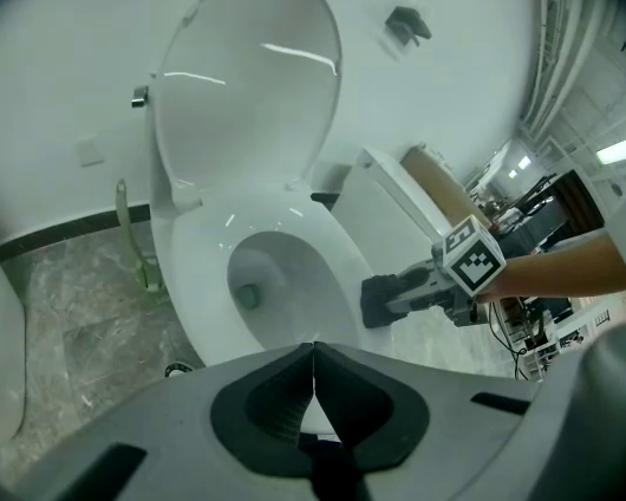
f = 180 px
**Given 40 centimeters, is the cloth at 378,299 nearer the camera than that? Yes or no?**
Yes.

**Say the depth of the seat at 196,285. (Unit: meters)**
It's roughly 0.217 meters from the lens.

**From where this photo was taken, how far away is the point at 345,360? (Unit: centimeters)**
That's 7.9 centimeters.

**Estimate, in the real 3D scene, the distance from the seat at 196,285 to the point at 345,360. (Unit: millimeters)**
My estimate is 225 millimeters.

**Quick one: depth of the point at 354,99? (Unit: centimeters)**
I'd estimate 67.0 centimeters.

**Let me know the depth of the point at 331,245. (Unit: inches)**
Its depth is about 15.5 inches.

